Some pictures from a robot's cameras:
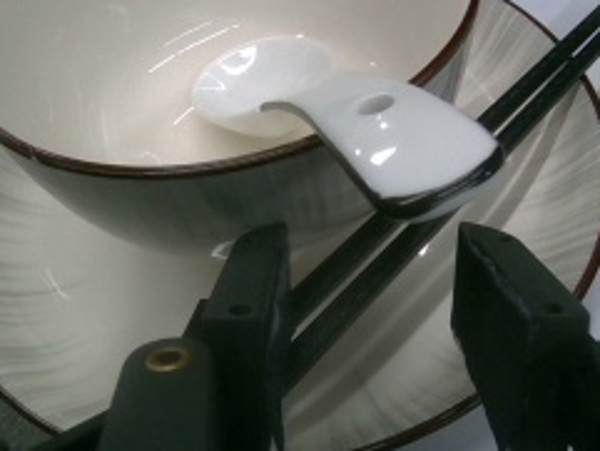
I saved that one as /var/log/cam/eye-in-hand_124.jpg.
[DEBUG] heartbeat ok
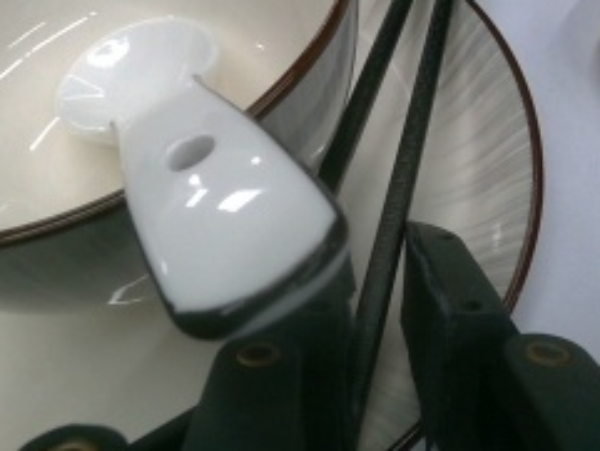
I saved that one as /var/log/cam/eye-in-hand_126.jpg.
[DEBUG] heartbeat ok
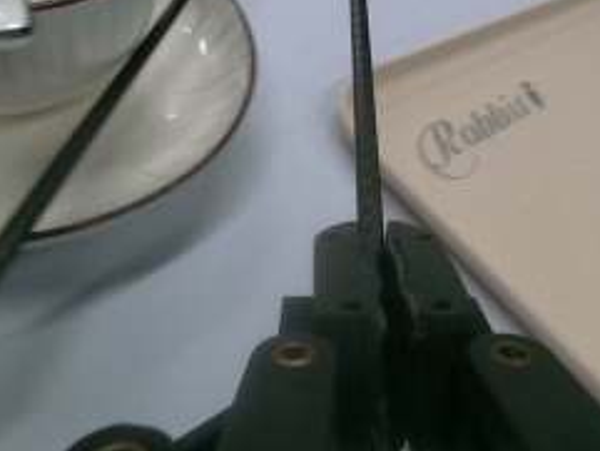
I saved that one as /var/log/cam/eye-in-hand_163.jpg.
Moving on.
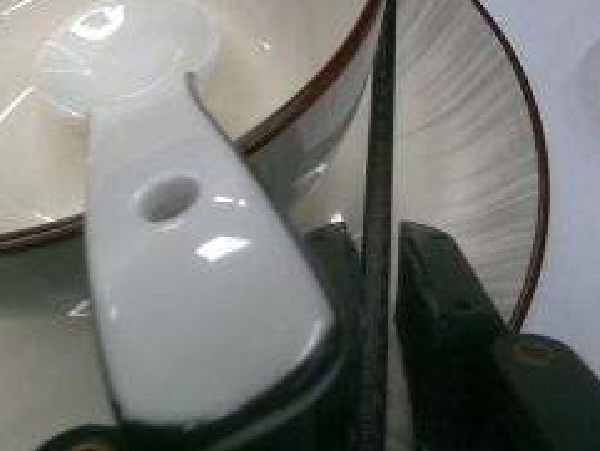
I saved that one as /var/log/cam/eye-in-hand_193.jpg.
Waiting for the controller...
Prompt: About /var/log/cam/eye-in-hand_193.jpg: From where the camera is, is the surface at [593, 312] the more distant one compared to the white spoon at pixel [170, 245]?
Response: yes

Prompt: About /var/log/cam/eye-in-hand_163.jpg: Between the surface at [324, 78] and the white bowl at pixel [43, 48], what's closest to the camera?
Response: the white bowl at pixel [43, 48]

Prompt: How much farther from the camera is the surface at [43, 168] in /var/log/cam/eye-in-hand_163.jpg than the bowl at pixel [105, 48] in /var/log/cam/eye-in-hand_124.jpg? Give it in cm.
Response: 3.9 centimeters

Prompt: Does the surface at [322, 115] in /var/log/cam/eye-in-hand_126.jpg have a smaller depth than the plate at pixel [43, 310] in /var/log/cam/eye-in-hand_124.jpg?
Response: yes

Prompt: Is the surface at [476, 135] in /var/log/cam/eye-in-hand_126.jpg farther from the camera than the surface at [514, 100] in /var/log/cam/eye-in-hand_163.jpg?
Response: no

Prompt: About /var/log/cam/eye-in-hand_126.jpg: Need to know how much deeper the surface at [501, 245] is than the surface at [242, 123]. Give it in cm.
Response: ~5.1 centimeters

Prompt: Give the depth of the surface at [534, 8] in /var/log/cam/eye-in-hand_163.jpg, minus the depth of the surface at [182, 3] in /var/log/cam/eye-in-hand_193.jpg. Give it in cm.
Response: 19.5 centimeters

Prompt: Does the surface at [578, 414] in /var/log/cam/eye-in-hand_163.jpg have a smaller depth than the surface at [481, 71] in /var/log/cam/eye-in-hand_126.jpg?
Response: yes

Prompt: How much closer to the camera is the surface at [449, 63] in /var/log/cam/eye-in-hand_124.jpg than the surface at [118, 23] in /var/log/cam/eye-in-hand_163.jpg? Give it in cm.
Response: 6.8 centimeters

